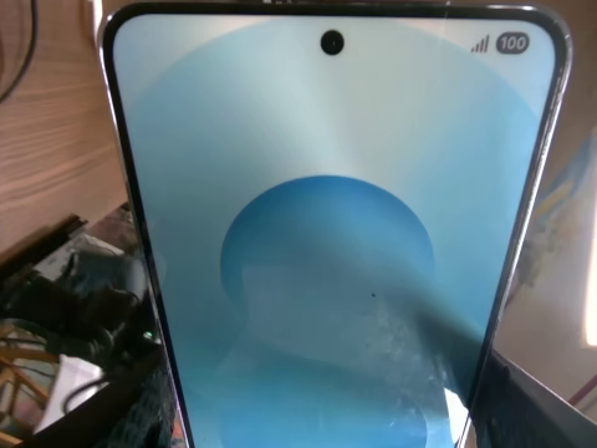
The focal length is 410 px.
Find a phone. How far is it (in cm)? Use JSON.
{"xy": [335, 126], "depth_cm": 6.7}
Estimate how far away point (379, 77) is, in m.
0.06
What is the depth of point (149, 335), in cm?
46.2
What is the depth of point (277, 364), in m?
0.09
